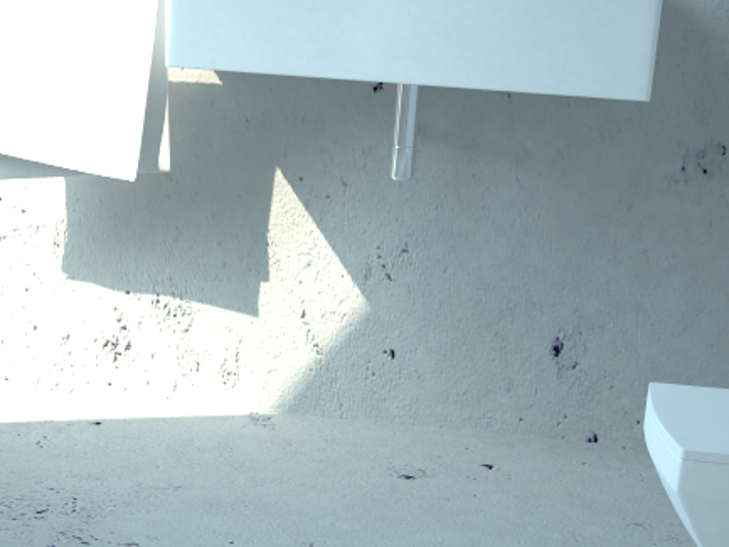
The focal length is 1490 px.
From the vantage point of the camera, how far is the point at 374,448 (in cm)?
282

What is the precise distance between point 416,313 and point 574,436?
40 centimetres

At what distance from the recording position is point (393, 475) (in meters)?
2.66

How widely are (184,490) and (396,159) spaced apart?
715mm

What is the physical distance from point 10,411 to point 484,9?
119 centimetres

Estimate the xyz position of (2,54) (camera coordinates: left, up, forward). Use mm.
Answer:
(655, 395, 2720)

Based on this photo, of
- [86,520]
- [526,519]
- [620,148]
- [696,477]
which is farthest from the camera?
[620,148]

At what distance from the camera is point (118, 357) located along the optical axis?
302 centimetres

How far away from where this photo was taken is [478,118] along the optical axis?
2885mm

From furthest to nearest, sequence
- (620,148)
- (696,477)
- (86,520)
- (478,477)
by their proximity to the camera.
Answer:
(620,148) → (478,477) → (86,520) → (696,477)

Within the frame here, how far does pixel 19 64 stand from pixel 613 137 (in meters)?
1.11

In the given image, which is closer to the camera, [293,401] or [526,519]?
[526,519]

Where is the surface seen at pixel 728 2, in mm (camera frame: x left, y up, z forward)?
(-663, 492, 2821)

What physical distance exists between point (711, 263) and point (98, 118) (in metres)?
1.19

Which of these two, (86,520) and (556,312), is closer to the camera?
(86,520)

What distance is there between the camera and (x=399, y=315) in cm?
296

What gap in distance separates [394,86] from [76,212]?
0.68 metres

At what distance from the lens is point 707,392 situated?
1.76 metres

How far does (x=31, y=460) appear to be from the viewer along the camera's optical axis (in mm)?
2586

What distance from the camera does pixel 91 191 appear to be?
296cm

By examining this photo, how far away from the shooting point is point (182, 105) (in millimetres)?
2920

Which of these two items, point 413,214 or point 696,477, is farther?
point 413,214

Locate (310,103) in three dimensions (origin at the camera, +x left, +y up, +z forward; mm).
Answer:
(104, 324, 2902)
